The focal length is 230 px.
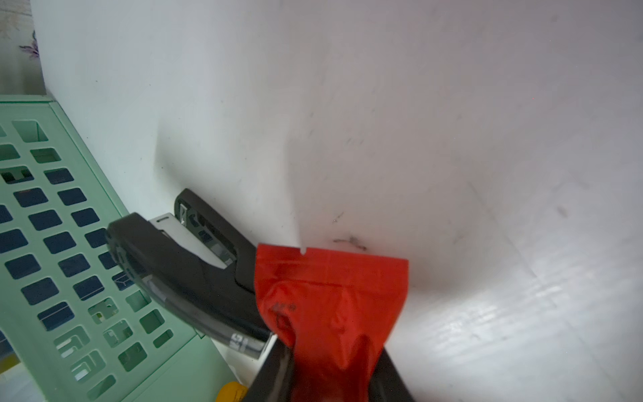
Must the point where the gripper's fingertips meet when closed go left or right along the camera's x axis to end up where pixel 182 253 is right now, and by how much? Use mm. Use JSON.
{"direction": "left", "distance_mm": 69}

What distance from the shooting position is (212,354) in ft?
0.669

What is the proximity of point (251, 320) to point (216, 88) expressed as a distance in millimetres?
102

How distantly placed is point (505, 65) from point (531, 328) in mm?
77

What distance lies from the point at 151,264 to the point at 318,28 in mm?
118

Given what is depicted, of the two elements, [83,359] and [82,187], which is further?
[82,187]

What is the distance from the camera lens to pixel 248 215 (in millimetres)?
124

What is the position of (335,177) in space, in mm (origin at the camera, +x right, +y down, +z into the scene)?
(5, -8, 91)

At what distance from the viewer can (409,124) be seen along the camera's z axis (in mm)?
73

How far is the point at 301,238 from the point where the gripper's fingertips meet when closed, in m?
0.038

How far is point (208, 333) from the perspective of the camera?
4.21 inches

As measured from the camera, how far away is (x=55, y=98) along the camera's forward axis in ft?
0.677

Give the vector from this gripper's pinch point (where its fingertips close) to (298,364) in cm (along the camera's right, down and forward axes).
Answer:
(-0.8, -0.3, -2.5)

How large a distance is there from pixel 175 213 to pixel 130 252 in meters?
0.038

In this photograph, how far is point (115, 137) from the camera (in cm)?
17.2

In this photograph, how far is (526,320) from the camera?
0.245ft

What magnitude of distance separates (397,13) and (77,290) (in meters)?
0.258

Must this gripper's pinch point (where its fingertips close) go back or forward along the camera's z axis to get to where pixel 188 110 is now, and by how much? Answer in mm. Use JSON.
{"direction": "forward", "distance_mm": 25}

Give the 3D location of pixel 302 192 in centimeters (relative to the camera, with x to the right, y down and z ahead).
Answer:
(-0.9, -0.3, 10.1)

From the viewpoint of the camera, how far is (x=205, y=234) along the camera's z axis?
0.131 m

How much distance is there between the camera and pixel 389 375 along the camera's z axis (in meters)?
0.063

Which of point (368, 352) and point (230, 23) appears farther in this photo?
point (230, 23)

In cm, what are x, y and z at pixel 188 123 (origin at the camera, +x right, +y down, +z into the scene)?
(-7.4, -4.0, 12.4)

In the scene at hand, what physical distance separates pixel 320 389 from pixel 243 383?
6.86 inches

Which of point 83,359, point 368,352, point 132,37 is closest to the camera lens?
point 368,352

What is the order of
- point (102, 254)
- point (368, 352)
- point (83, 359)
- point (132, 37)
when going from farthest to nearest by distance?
point (102, 254) → point (83, 359) → point (132, 37) → point (368, 352)

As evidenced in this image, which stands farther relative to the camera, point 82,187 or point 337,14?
point 82,187
